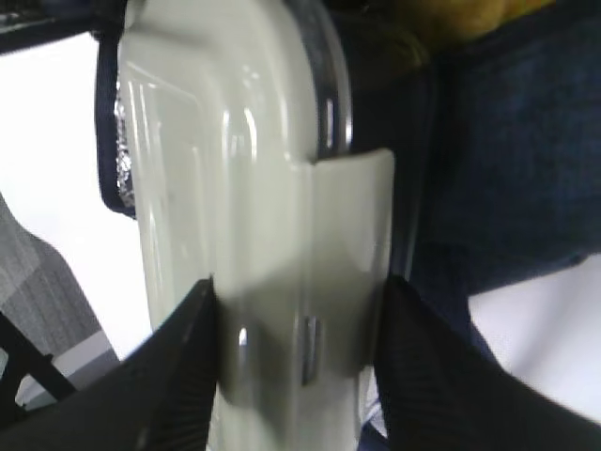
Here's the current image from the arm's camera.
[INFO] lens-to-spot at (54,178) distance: 319 millimetres
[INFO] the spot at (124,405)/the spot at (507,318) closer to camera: the spot at (124,405)
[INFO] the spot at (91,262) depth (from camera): 309 millimetres
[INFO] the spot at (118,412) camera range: 64 millimetres
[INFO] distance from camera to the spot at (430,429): 71 millimetres
